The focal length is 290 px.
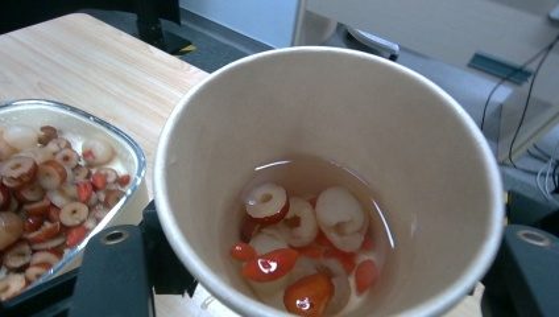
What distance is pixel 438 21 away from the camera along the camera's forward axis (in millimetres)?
1142

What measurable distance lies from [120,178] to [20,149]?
7.4cm

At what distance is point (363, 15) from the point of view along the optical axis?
129.1cm

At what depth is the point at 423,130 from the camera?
8.8cm

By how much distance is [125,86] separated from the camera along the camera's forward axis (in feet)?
1.446

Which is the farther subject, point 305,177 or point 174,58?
point 174,58

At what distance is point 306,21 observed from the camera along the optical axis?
1.500m

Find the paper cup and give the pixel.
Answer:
(330, 185)

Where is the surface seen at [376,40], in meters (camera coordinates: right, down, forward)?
(0.609, -0.736, 1.782)

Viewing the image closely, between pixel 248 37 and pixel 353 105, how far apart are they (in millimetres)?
1715

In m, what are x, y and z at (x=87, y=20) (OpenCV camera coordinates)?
(-0.374, -0.269, 0.556)

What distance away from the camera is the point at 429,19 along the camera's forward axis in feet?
3.791

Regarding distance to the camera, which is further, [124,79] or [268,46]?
[268,46]

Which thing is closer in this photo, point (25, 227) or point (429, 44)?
point (25, 227)

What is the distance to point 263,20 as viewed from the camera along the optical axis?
5.091 feet

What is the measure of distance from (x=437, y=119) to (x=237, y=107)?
6.1cm

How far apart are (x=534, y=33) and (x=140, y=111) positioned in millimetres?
1301

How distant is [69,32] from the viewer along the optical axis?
521 mm
